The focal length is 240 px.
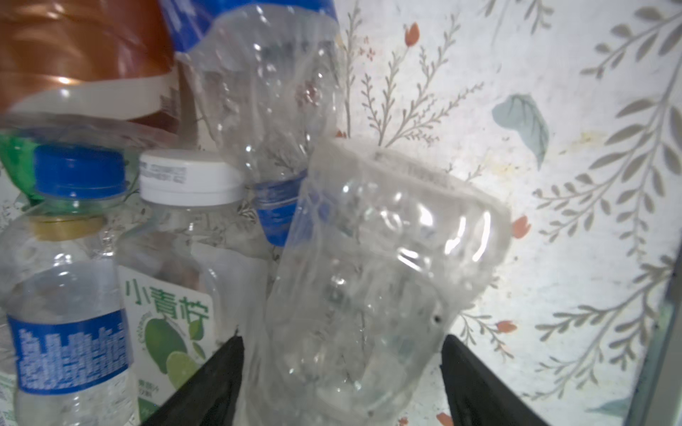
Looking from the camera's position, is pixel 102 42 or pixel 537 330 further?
pixel 537 330

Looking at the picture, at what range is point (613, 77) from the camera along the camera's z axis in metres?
0.083

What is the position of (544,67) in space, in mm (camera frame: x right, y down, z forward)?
(74, -49, 87)

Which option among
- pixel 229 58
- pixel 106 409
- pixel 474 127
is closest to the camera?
pixel 229 58

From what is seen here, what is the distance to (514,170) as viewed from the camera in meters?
0.096

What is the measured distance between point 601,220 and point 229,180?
14.8 centimetres

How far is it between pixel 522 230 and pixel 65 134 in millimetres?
185

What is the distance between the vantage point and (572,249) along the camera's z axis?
0.316 ft

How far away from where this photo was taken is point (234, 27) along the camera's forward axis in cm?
6.9

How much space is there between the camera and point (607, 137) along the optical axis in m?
0.086

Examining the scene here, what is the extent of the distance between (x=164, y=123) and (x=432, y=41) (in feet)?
0.370

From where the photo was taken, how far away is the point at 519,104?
3.58 inches

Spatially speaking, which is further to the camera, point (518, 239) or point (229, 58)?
point (518, 239)

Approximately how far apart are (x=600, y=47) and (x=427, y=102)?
0.057m

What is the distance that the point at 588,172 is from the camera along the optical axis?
90 mm

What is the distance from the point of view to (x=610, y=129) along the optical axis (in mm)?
86

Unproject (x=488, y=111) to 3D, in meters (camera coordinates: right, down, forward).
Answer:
(0.058, -0.037, 0.094)
